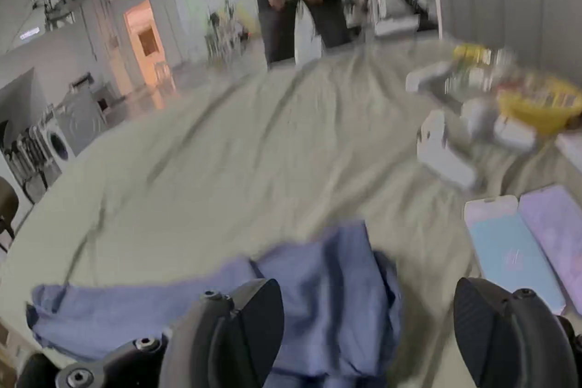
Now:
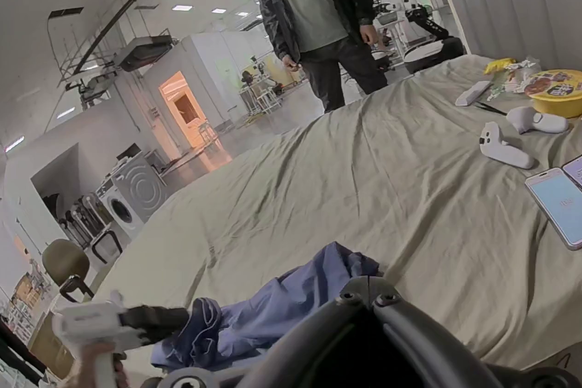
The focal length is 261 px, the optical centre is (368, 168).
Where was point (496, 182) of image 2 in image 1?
[424, 201]
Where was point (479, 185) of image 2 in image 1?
[400, 200]
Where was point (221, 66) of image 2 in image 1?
[191, 2]
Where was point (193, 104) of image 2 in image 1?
[156, 38]
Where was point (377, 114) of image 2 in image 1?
[315, 78]
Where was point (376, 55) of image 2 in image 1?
[349, 22]
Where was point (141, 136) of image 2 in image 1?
[97, 66]
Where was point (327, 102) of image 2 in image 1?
[271, 57]
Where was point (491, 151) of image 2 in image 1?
[429, 154]
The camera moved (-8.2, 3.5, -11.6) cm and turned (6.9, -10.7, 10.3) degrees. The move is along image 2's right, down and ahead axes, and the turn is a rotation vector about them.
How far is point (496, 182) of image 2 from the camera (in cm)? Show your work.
In image 1: (424, 201)
Lens distortion: too large to triangulate
Estimated depth ≈ 41.2 cm
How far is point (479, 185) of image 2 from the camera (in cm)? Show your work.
In image 1: (400, 200)
Lens distortion: too large to triangulate
Estimated depth ≈ 42.4 cm
